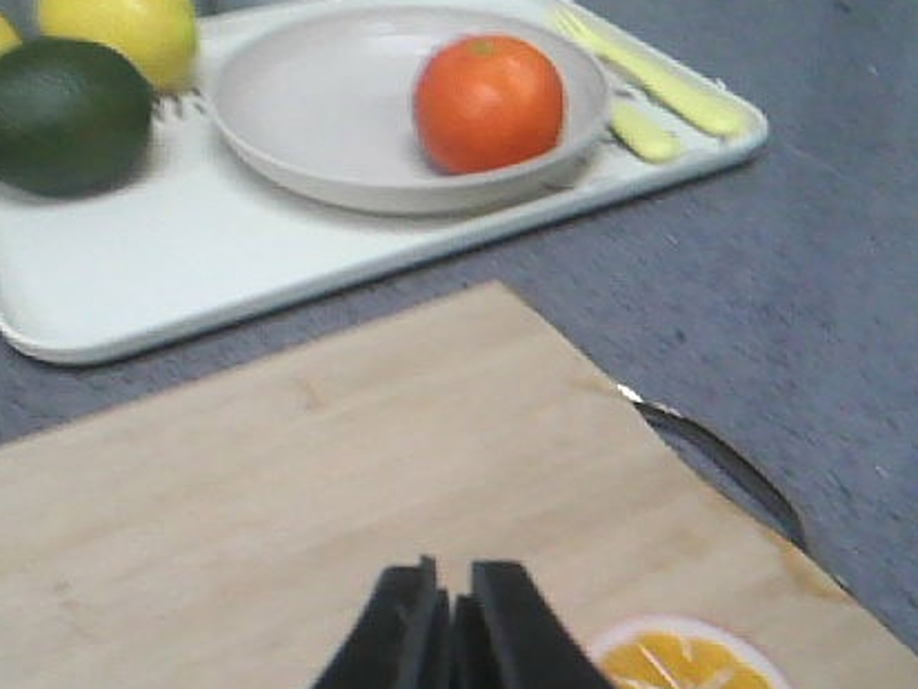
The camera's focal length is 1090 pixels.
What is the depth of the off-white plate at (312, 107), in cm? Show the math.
Physical size ≈ 19.2 cm
Opposite edges: (214, 111), (607, 111)
Apparent size = 607 - 214 = 393 px
Depth = focal length · physical size / apparent size = 1090 · 19.2 / 393 = 53.3 cm
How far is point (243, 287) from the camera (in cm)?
45.0
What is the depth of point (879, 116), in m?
0.584
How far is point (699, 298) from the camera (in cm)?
45.1
